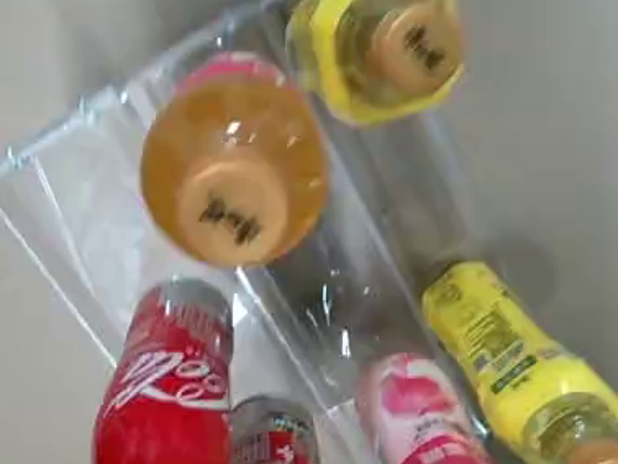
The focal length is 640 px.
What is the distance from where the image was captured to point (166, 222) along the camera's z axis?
7.98 inches

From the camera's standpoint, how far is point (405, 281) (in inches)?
19.83

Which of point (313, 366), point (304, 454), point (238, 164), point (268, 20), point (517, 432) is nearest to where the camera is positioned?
point (238, 164)

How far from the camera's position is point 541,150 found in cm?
48.3

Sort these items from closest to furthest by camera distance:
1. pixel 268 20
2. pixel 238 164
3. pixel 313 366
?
pixel 238 164
pixel 268 20
pixel 313 366

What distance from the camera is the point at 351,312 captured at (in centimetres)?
50.7

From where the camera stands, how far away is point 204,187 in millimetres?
165

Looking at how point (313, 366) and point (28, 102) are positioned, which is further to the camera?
point (313, 366)

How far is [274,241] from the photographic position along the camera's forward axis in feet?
0.561

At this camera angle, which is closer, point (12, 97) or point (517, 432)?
point (517, 432)

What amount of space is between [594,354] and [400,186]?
22.2 centimetres

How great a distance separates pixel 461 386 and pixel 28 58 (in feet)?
1.194

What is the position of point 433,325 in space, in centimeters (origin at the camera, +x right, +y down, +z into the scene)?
(9.0, 6.9, 47.2)

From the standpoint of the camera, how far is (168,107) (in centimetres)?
20.8

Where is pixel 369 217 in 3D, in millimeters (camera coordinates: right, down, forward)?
(44, -10, 486)

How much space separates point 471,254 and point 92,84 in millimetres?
305

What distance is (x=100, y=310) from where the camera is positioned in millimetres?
487

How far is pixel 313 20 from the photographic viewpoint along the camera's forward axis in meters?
0.283

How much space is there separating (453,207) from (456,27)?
266mm

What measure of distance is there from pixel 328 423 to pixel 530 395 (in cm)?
22.8

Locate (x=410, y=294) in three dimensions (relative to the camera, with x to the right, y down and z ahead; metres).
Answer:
(0.078, 0.050, 0.507)

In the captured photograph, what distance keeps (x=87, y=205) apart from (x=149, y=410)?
28.2 cm

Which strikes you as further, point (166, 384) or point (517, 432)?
point (517, 432)
